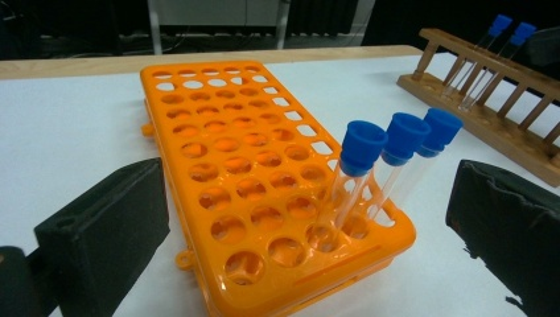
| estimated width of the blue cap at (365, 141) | 1.5 centimetres |
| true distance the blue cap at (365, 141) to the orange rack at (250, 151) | 10.7 centimetres |
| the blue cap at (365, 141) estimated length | 2.3 centimetres |
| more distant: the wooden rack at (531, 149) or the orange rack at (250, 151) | The wooden rack |
